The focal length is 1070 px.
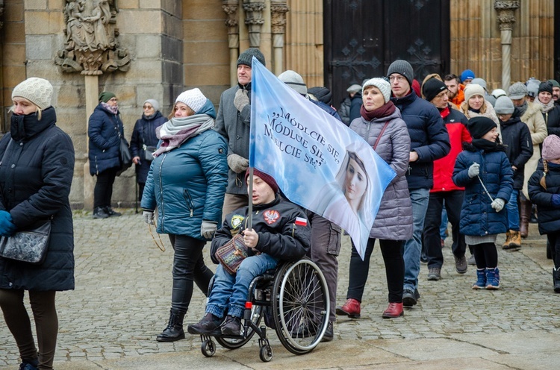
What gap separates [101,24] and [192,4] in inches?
109

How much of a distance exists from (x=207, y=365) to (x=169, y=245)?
19.7ft

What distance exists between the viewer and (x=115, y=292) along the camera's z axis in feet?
31.3

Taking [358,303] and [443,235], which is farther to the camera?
[443,235]

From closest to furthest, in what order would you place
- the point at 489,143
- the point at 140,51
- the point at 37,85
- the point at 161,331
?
the point at 37,85 < the point at 161,331 < the point at 489,143 < the point at 140,51

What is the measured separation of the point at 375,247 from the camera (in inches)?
485

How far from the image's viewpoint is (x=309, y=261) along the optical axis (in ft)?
22.1

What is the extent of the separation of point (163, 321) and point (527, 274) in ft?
12.7

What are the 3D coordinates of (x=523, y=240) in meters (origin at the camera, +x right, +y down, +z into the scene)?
(2.89, 0.66, 12.73)

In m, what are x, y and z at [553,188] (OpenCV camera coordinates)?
(2.37, 0.03, 9.27)

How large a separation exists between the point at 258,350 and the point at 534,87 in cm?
853

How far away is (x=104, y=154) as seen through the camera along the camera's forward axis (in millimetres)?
14812

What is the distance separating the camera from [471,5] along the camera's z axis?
17797 millimetres

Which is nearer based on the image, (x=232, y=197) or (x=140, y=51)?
(x=232, y=197)

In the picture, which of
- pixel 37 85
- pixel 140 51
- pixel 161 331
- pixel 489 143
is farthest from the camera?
pixel 140 51

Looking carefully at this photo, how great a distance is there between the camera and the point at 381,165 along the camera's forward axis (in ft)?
23.5

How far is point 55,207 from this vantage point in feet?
20.0

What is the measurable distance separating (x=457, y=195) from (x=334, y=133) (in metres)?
3.70

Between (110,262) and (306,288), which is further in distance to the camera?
(110,262)

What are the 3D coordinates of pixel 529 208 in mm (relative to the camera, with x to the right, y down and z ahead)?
(3057, 289, 13141)

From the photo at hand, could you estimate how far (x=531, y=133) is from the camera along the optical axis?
13438 millimetres

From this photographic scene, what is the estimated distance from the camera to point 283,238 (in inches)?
258

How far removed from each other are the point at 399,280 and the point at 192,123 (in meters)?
2.02
